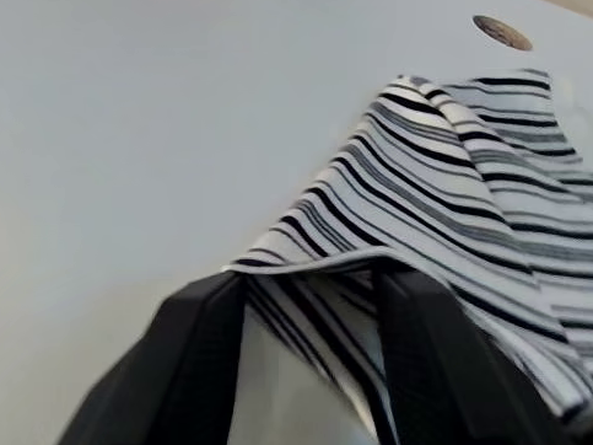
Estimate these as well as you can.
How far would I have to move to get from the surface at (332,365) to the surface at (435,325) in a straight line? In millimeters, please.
37 millimetres
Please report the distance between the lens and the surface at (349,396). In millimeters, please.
91 millimetres
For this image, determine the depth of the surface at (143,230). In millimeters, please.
113 millimetres
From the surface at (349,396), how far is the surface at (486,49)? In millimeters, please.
263 millimetres
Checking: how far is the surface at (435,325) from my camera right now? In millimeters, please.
65 millimetres
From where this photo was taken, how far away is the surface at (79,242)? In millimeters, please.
106 millimetres
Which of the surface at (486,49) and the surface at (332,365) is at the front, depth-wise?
the surface at (332,365)
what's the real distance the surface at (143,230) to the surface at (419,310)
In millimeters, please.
84 millimetres
